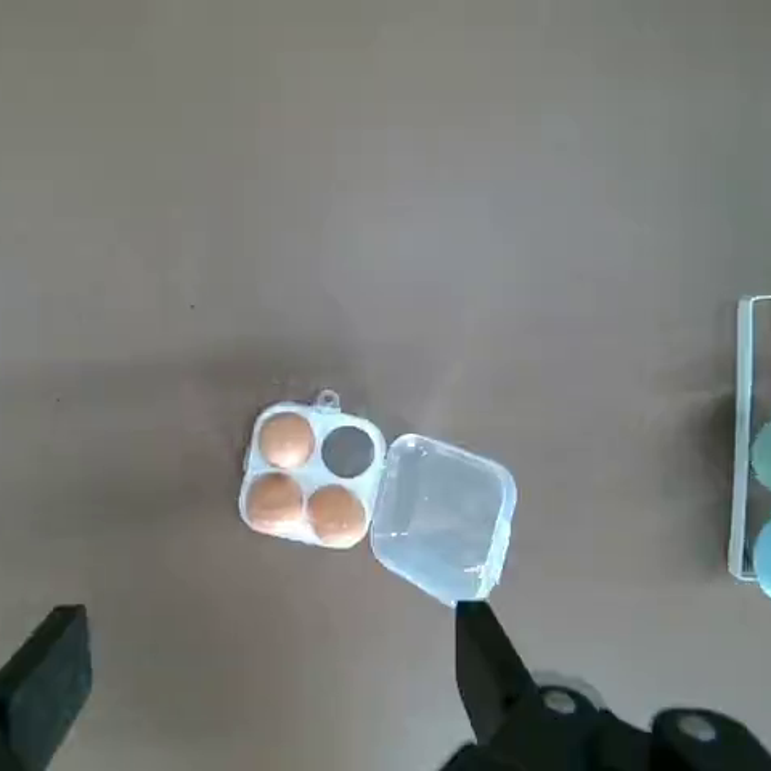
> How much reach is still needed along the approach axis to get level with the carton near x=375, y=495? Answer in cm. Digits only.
29.7
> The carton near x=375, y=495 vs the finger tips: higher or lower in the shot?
Higher.
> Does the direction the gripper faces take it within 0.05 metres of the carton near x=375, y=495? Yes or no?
No.
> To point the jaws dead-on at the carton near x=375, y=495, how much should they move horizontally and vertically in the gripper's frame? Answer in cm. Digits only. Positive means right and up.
(5.4, -5.9)
